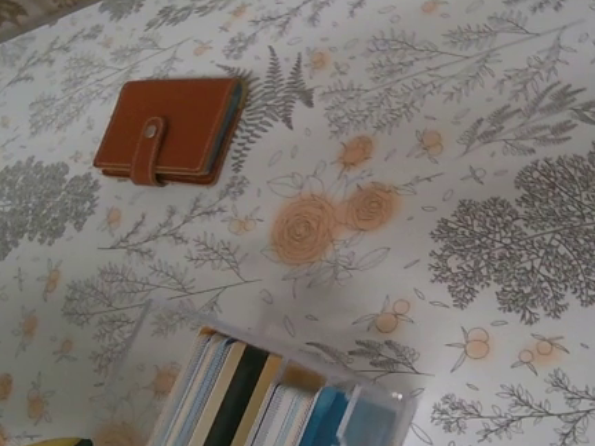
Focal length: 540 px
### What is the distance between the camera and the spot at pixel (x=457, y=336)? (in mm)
Its depth is about 252mm.

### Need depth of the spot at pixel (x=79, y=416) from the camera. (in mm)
Maybe 339mm.

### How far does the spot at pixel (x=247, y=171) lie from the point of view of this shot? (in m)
I'd say 0.355m.

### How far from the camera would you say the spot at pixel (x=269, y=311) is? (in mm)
Around 306mm.

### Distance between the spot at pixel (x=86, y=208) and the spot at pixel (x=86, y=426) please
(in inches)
It comes to 6.2in.

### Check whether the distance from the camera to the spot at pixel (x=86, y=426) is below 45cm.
yep

